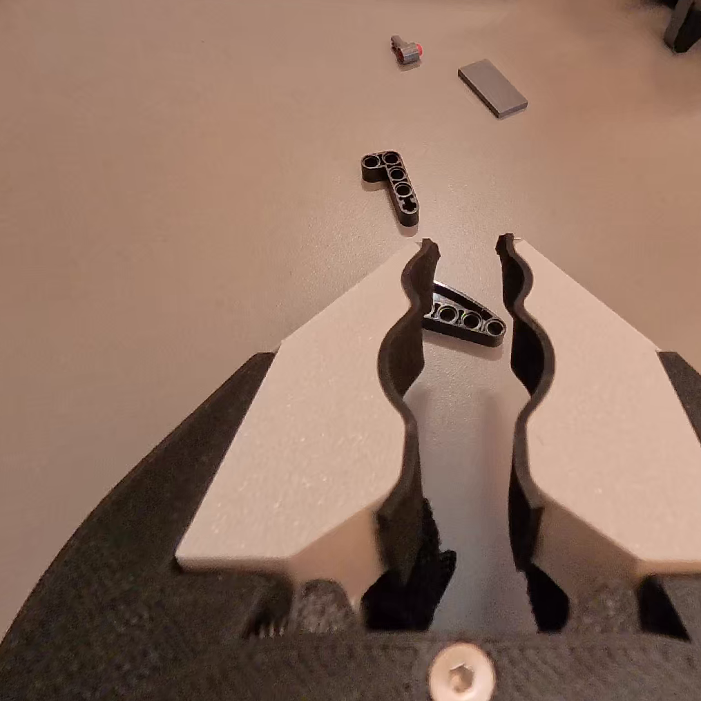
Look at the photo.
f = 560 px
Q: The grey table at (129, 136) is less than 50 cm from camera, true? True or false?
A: True
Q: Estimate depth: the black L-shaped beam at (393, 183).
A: 20.3 cm
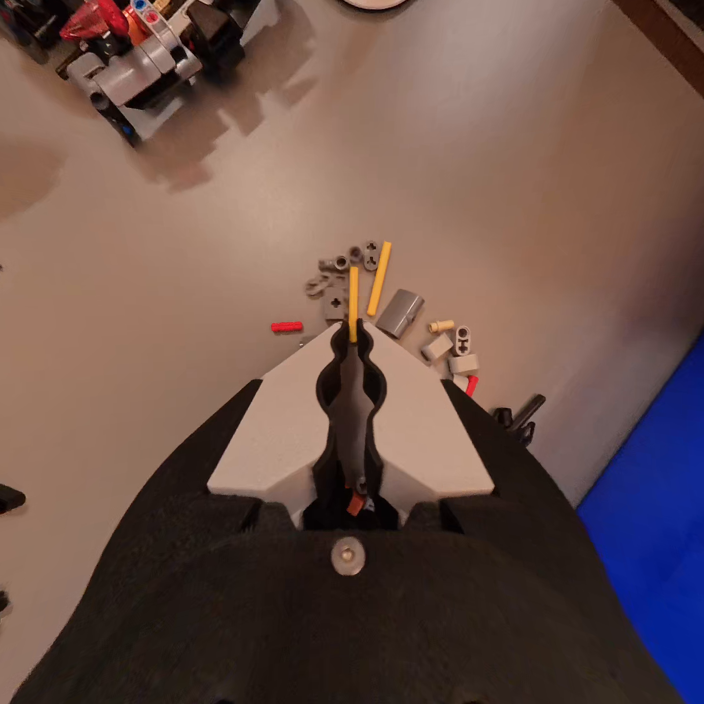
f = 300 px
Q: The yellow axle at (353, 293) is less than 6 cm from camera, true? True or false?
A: False
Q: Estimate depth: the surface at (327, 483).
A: 7.7 cm
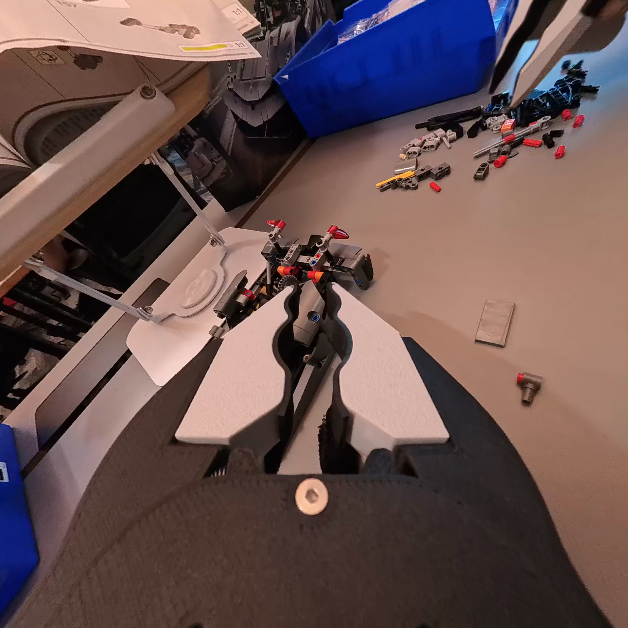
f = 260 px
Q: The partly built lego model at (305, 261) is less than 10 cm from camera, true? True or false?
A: False
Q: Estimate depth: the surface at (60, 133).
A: 19.3 cm
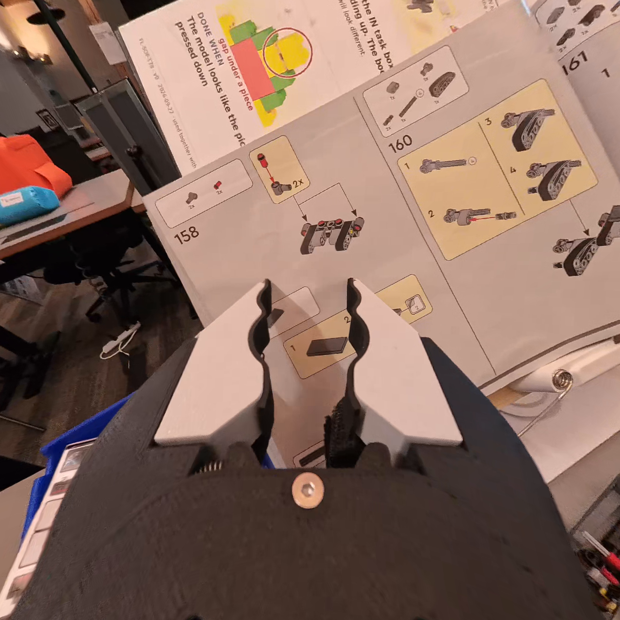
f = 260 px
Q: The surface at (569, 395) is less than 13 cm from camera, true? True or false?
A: False
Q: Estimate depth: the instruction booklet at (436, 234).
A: 15.0 cm
